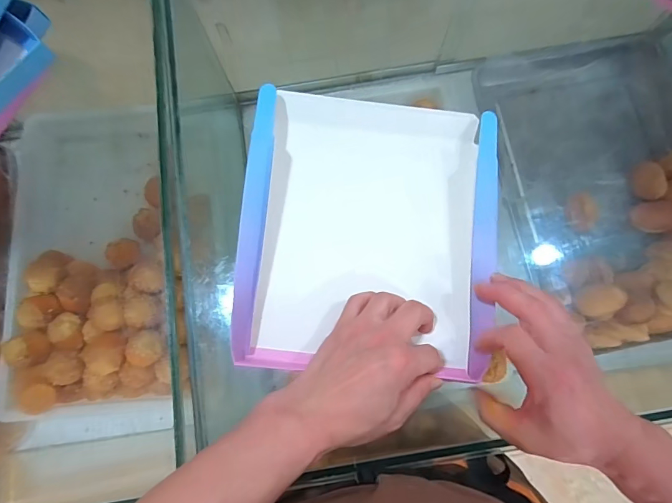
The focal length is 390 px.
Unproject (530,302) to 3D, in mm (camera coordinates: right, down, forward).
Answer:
(159, 42, 315)

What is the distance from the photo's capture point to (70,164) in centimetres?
75.1

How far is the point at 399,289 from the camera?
0.399m

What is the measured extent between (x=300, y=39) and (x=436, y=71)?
1.558 metres

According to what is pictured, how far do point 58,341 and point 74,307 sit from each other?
0.061 m

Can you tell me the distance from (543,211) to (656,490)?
0.563 m

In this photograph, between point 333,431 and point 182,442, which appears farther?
point 182,442

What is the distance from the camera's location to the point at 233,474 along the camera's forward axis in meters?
0.262

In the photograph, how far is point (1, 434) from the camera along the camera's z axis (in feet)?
2.254

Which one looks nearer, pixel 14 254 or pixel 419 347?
pixel 419 347

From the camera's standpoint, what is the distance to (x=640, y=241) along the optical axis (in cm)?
70.9

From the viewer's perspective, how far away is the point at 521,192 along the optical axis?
756 mm

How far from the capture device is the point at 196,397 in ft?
1.242

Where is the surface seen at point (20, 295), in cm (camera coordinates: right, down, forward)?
(-55.0, 7.7, 67.4)

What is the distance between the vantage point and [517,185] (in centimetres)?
74.9

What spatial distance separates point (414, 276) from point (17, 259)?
0.716 meters

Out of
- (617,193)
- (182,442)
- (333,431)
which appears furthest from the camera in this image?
(617,193)

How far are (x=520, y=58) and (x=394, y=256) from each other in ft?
1.982

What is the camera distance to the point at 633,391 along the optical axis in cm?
64.5

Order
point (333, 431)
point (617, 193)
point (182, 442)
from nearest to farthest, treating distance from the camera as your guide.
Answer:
point (333, 431), point (182, 442), point (617, 193)

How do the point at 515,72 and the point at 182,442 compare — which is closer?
the point at 182,442

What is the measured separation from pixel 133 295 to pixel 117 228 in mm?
225

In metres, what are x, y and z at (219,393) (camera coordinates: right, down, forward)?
(-0.119, 0.145, 0.394)
